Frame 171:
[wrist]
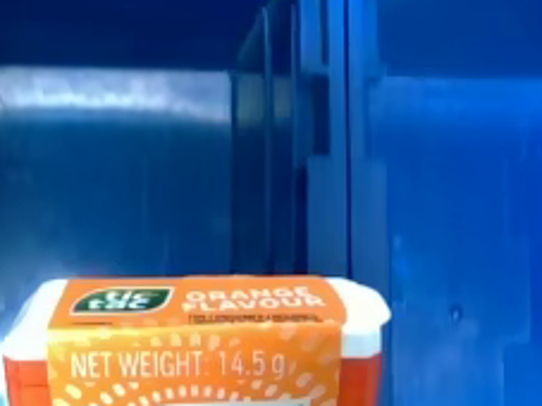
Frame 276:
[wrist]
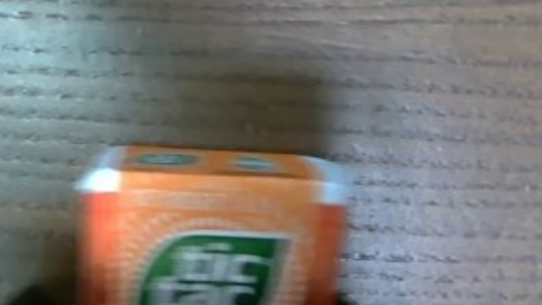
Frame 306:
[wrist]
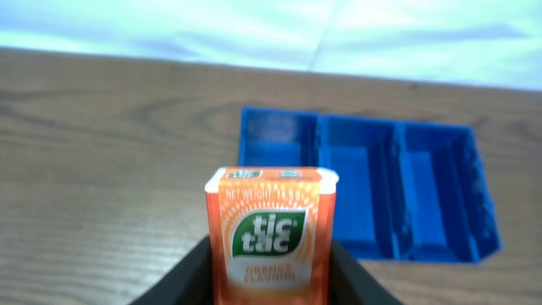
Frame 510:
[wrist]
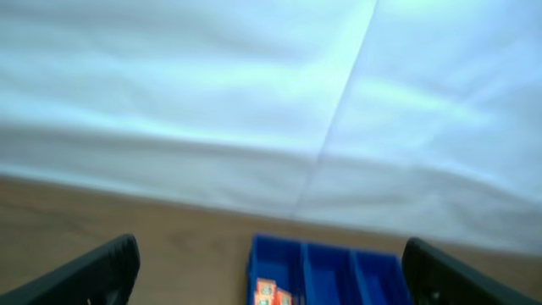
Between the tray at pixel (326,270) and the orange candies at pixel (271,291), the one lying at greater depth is the tray.
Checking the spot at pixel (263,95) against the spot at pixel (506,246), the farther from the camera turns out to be the spot at pixel (506,246).
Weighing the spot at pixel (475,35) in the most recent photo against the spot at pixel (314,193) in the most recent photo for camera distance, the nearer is the spot at pixel (475,35) in the most recent photo.
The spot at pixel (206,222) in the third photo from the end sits three inches from the camera.
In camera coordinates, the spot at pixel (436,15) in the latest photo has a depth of sixteen inches.
